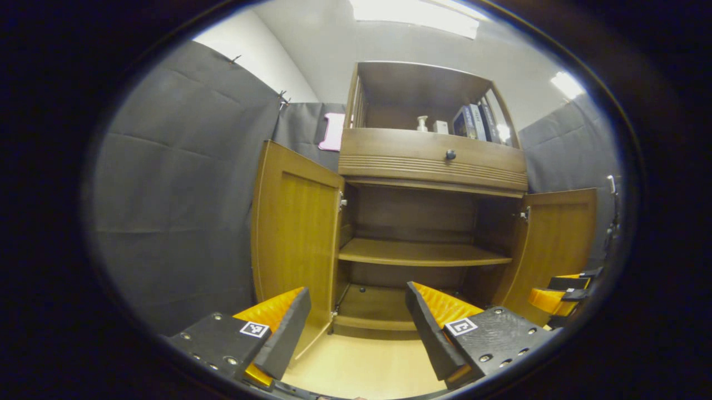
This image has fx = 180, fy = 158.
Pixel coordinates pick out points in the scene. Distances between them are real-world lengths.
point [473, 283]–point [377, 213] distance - 62.2 cm
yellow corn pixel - No yellow corn in this image
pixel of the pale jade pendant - No pale jade pendant in this image
